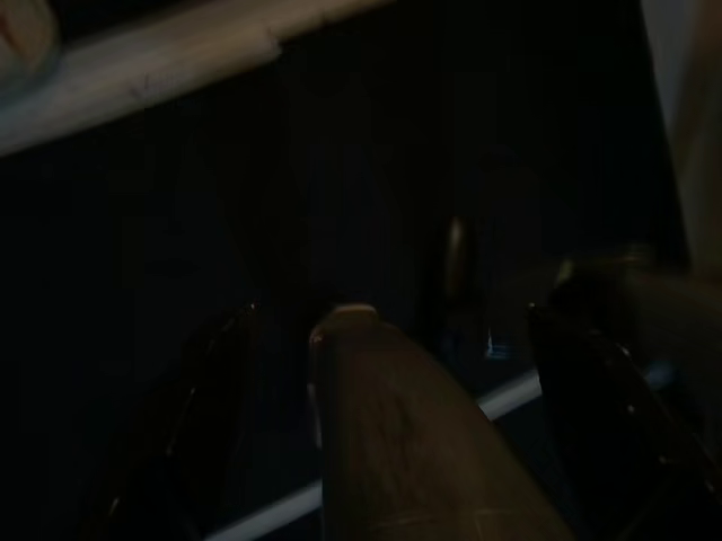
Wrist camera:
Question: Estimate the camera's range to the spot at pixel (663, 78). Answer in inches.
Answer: It's about 26 inches away.

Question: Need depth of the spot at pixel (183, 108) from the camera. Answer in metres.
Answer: Roughly 0.49 metres.

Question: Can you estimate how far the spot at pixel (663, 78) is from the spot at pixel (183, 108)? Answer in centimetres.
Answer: About 67 centimetres, straight-line.

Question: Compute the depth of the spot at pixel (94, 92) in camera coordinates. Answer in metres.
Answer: 0.47 metres from the camera.

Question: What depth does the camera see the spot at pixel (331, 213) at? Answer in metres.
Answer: Roughly 0.55 metres.

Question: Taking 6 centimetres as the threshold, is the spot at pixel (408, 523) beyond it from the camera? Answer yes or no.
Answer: yes

